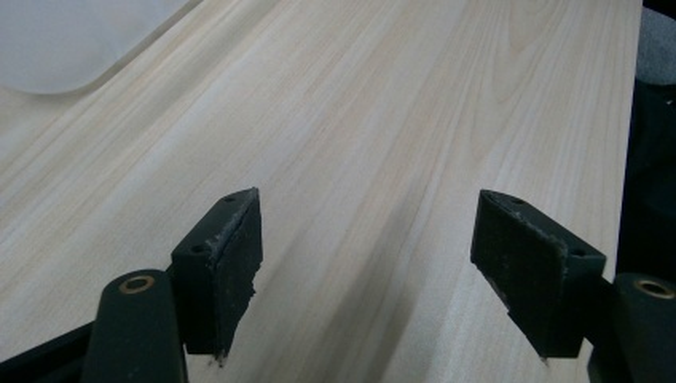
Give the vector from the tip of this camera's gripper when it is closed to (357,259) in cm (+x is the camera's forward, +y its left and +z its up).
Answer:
(1.6, 0.2, -1.8)

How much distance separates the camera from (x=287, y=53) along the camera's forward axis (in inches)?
6.56

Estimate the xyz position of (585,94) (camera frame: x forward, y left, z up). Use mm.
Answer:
(185, -133, 52)

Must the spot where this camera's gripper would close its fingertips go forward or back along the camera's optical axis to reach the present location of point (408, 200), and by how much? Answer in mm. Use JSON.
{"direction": "forward", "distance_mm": 30}

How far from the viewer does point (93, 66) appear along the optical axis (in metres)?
0.133

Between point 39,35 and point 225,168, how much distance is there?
74 mm

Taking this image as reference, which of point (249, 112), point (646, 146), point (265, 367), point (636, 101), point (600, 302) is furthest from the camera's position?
point (636, 101)

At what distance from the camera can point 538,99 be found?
0.178 m

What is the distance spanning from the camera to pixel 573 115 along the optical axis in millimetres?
177

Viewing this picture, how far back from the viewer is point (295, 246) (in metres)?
0.128

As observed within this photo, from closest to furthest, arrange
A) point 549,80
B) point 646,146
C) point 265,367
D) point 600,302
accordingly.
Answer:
1. point 600,302
2. point 265,367
3. point 549,80
4. point 646,146

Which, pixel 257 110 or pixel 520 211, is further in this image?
pixel 257 110

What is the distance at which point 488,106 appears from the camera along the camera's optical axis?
0.171 meters

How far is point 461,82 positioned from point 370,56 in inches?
1.89

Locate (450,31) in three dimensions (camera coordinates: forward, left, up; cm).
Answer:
(19.1, -6.2, 8.9)

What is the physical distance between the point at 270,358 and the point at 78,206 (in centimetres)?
8.6

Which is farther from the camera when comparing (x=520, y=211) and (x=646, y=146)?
(x=646, y=146)

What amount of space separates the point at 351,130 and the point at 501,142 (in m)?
0.072

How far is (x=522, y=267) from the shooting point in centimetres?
8.0

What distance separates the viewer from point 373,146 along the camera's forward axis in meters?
0.152

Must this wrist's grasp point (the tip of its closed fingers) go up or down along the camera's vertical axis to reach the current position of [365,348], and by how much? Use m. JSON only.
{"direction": "down", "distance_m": 0.046}

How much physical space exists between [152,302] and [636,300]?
8.4 cm

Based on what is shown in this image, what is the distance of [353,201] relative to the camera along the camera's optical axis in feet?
0.456

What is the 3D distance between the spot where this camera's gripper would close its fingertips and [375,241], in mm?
24

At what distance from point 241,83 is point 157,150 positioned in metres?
0.047

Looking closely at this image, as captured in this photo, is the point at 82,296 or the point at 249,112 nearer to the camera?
the point at 82,296

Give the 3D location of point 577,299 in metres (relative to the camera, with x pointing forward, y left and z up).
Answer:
(0.069, -0.048, -0.021)
